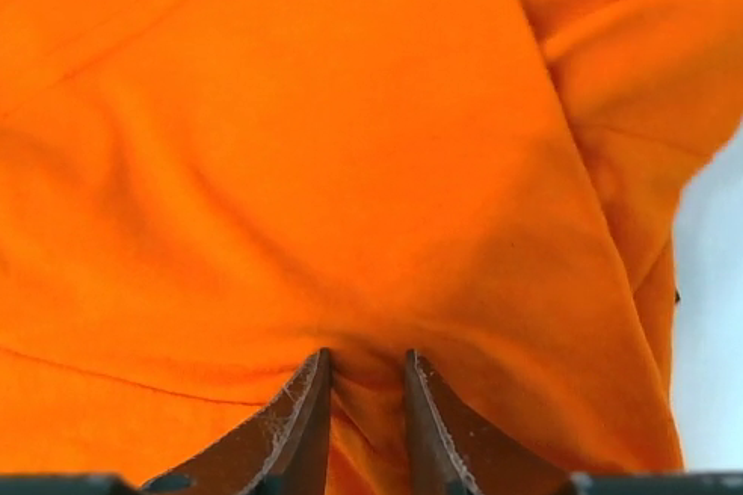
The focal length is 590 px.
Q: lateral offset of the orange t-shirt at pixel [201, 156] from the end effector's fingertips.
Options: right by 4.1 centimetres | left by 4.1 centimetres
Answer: left by 4.1 centimetres
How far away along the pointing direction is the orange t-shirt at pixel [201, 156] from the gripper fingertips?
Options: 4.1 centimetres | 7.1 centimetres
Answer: 4.1 centimetres
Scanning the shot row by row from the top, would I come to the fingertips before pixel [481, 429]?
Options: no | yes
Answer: yes
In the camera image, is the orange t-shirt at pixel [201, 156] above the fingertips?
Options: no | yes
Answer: yes
